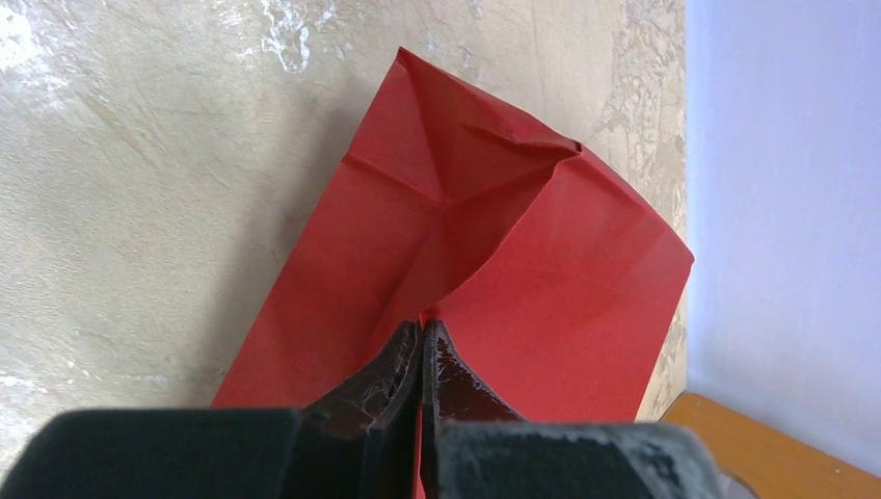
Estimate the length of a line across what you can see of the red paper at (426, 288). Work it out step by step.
True span: about 19.0 cm
Edge pixels: (306, 225), (639, 400)
Span in the image = sqrt((639 - 306)^2 + (400 - 225)^2) = 376 px
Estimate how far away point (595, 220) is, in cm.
21.1
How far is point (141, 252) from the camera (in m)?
0.170
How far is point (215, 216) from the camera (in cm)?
18.3
